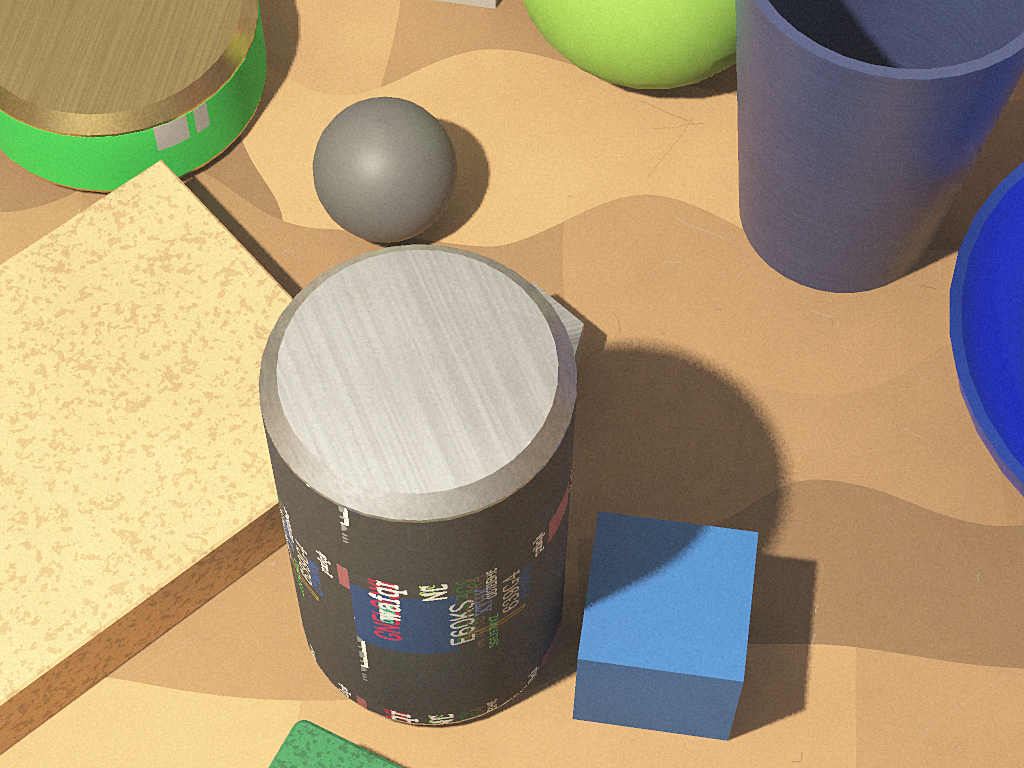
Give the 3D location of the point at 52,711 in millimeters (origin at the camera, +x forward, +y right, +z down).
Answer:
(532, -113, 81)

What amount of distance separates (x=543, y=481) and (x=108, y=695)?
0.504 feet

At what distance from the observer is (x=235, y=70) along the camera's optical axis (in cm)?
59.6

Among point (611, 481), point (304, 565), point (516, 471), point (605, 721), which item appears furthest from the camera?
point (611, 481)

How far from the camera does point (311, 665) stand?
54.1 centimetres

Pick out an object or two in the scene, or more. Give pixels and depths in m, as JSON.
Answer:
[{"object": "block", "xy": [665, 625], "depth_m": 0.505}, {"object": "can", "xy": [423, 476], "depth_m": 0.430}]

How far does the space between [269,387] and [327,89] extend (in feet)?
0.680

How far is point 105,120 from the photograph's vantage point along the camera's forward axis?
58.3 centimetres

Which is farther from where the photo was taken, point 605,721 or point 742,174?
point 742,174

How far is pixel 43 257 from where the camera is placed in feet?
1.875

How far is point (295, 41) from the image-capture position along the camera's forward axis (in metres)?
0.639

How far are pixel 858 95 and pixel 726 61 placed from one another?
0.102 metres

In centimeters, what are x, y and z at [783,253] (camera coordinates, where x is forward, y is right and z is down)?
(58.9, 7.4, -3.6)

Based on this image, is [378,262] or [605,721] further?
[605,721]

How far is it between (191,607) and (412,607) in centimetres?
9.8

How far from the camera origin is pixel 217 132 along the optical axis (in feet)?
1.986

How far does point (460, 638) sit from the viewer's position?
1.590 feet

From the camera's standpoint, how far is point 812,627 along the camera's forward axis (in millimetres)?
547
